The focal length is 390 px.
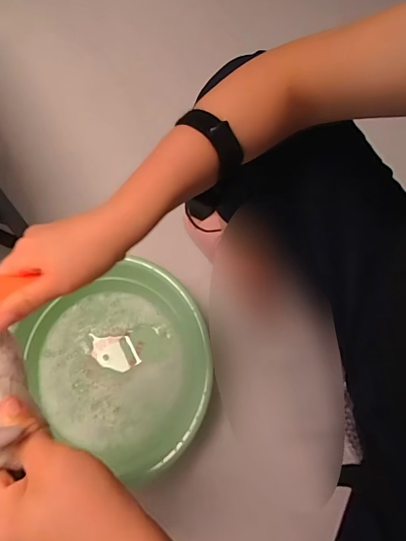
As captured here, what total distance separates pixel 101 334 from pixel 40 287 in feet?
1.614

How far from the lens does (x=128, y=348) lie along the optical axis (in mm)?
765

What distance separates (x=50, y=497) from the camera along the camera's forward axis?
0.248 meters

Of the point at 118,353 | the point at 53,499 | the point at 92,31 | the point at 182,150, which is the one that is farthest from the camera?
the point at 92,31

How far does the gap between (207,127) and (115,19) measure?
7.662ft

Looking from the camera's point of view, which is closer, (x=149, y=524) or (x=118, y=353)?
(x=149, y=524)

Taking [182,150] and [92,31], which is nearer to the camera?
[182,150]

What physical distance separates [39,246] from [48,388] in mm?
521

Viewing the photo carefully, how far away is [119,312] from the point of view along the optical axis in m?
0.783

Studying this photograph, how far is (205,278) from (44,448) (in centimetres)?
64.7

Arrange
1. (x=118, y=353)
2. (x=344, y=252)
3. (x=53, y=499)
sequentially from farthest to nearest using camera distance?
(x=118, y=353), (x=344, y=252), (x=53, y=499)

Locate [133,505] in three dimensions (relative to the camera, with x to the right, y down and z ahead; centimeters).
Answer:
(-4.6, 13.7, 27.0)

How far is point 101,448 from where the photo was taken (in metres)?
0.709

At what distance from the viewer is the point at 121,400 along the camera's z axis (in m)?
0.742

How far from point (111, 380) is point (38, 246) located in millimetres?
503

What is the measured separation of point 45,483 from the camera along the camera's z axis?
0.250 m

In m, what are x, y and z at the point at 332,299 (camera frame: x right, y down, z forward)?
(0.157, 0.028, 0.545)

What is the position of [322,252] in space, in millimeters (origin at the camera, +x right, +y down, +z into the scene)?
(149, -30, 544)

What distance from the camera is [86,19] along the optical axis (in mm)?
1942

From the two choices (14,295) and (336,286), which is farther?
(336,286)

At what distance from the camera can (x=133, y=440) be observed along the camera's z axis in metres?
0.725

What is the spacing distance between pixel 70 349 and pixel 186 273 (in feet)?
0.955

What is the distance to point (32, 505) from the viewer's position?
0.245m
